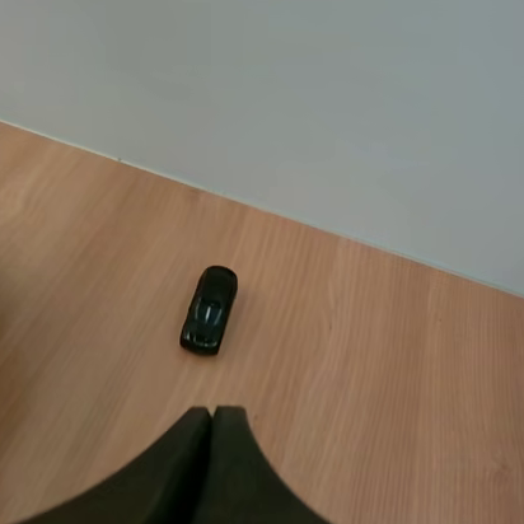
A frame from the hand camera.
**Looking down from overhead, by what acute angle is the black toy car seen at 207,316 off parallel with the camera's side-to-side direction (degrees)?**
78

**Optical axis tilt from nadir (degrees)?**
42

